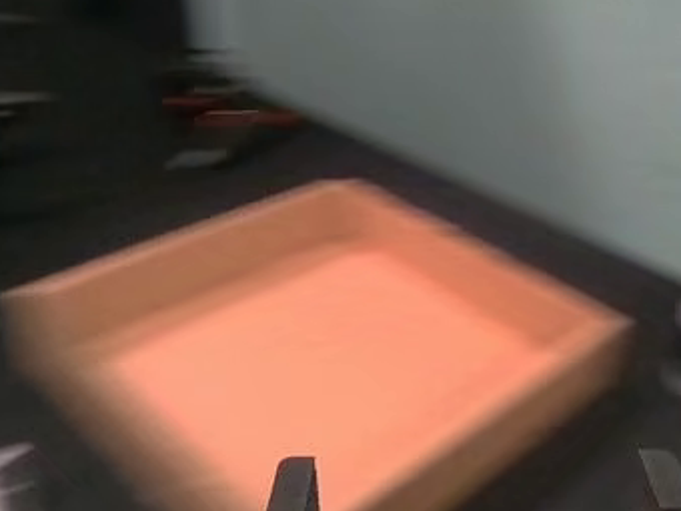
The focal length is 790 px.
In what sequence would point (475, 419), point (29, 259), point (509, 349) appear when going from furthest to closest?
point (29, 259)
point (509, 349)
point (475, 419)

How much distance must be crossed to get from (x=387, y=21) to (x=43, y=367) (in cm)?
68.6

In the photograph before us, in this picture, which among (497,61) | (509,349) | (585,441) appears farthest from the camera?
(497,61)

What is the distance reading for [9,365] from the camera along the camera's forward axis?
0.39 m

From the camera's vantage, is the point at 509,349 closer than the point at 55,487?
No

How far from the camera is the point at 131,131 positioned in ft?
2.10

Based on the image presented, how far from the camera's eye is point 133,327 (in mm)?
422

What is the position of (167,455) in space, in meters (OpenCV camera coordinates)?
(-0.072, 0.084, 0.346)

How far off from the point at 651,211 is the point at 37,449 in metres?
0.63

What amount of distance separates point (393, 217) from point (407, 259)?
0.086 feet

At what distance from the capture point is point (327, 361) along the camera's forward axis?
0.41m

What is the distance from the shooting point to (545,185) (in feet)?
2.83

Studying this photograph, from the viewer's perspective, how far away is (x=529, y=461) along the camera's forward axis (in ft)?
1.18

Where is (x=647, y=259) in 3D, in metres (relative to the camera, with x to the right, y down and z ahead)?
(0.320, 0.005, 0.797)

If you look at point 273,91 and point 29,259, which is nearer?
point 29,259

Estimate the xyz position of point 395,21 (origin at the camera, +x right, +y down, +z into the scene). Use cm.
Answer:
(6.8, -28.6, 94.5)

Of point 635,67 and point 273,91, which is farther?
point 273,91

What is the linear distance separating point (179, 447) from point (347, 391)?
8.3cm

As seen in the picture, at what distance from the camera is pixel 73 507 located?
0.32 meters

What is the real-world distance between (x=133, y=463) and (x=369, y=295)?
0.17m

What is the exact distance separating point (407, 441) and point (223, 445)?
0.267ft

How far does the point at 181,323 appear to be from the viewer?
428mm

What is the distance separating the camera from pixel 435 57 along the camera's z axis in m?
0.92
